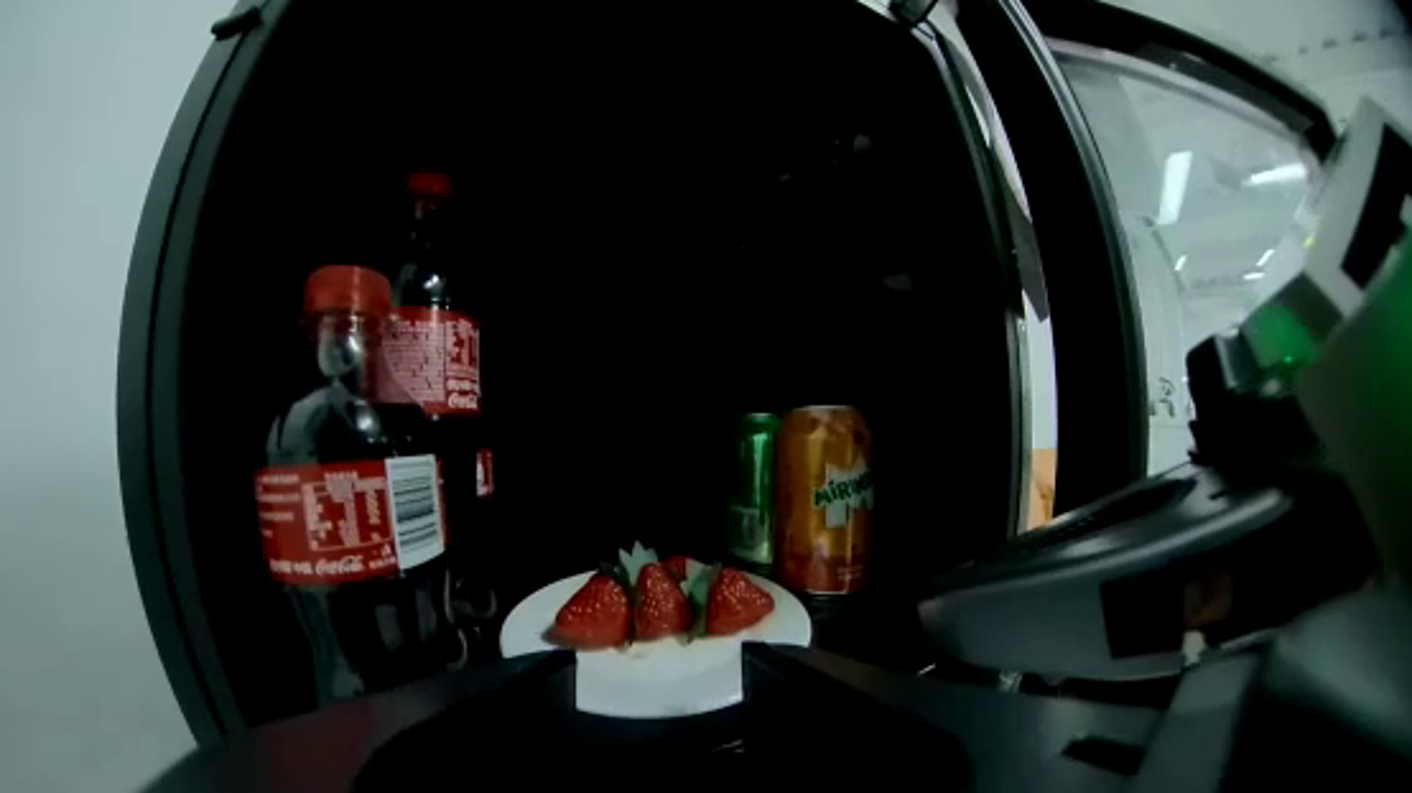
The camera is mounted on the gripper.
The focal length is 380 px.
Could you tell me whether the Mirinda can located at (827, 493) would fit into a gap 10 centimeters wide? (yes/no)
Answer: Yes
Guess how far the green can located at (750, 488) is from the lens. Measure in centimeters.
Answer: 26.1 centimeters
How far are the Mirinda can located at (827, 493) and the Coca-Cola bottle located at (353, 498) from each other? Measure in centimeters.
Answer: 21.2 centimeters
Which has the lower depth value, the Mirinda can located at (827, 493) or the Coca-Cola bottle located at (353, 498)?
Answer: The Coca-Cola bottle
